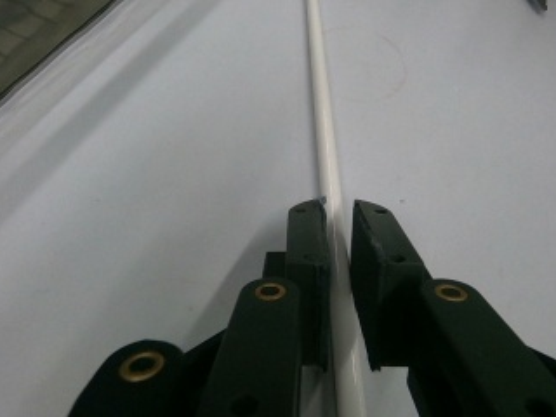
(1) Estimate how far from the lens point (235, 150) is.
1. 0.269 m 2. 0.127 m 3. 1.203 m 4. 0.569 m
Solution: 2
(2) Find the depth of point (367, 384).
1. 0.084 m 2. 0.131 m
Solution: 1
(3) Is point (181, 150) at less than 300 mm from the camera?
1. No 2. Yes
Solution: 2
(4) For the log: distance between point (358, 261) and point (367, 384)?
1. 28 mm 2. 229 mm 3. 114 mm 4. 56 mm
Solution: 1
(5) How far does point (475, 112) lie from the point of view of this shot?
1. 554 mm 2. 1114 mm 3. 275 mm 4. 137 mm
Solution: 4
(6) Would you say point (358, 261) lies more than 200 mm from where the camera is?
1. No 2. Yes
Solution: 1
